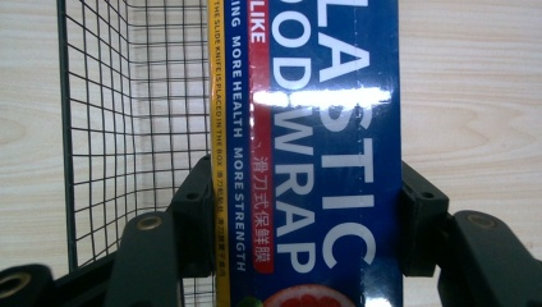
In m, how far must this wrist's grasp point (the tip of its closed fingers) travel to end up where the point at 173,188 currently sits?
0.12

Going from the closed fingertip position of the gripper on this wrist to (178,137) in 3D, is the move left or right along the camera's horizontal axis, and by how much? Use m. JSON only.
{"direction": "left", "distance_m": 0.076}

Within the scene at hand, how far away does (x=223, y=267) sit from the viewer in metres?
0.07

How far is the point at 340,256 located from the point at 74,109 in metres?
0.21

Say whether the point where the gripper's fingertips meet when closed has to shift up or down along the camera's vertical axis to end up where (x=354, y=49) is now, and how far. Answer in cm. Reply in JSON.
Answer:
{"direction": "up", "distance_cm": 3.4}

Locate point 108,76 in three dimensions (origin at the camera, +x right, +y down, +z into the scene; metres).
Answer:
(-0.114, -0.054, 0.192)

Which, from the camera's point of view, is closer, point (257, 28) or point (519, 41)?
point (257, 28)

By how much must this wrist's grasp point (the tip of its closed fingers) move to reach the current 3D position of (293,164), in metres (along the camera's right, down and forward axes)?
(-0.004, -0.005, -0.046)

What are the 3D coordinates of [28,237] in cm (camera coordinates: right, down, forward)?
(-17.1, 5.9, 19.5)

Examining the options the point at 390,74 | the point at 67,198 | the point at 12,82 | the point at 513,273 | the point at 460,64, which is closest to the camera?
the point at 513,273

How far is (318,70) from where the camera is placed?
0.07 meters

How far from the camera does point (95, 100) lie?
0.19 metres

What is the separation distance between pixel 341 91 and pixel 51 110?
214 millimetres

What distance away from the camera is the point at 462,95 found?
22.1 centimetres

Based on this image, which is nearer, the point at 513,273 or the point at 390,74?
the point at 513,273

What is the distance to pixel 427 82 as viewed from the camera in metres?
0.22

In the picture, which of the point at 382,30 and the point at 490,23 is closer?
the point at 382,30

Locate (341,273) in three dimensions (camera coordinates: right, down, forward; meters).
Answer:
(0.018, 0.030, 0.069)

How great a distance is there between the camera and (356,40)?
0.229ft

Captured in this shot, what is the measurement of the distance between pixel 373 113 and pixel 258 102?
2.9cm

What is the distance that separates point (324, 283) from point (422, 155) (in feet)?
0.61

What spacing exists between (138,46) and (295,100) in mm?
174

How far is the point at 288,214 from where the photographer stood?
0.220 feet

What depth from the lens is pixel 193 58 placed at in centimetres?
20.0

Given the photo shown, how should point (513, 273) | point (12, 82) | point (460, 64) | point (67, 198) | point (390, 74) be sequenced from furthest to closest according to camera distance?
1. point (460, 64)
2. point (12, 82)
3. point (67, 198)
4. point (390, 74)
5. point (513, 273)

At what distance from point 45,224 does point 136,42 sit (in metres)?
0.14

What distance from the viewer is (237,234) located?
0.225ft
